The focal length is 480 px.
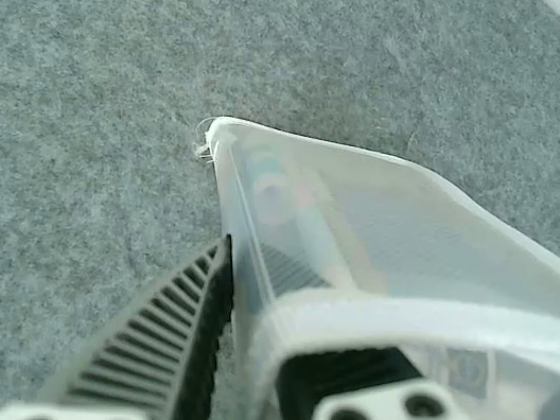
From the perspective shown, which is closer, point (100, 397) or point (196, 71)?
point (100, 397)

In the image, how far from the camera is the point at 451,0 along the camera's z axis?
324mm

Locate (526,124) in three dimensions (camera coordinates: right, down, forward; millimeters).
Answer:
(174, -60, 336)

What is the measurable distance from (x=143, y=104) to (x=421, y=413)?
222 mm

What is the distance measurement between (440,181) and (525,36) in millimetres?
133

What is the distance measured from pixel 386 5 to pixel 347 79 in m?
0.059

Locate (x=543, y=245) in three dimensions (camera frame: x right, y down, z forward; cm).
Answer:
(18.2, 2.4, 33.0)

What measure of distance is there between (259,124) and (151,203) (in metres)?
0.075

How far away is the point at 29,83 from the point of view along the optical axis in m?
0.240

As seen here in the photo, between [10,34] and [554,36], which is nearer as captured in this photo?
[10,34]

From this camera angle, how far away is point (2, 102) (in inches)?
9.26

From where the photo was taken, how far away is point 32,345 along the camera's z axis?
0.756 ft

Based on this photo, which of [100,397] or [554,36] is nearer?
[100,397]

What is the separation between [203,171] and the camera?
0.860 ft

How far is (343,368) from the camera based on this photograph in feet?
0.291

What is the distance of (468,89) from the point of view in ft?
1.062

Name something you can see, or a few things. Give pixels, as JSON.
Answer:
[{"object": "pouch", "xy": [403, 251]}]

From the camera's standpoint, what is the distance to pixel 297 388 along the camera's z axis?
0.088 meters
